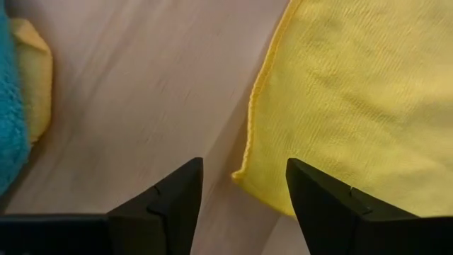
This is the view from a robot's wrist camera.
Prompt: After spinning the image a half circle, would the yellow towel at column 33, row 52 lie left or right of centre?
A) left
B) right
Response: B)

Prompt: Splitting the photo down the middle, which half would be wrong to throw away if the part of the cloth at column 15, row 147 is needed, right or left?
A) left
B) right
Response: A)

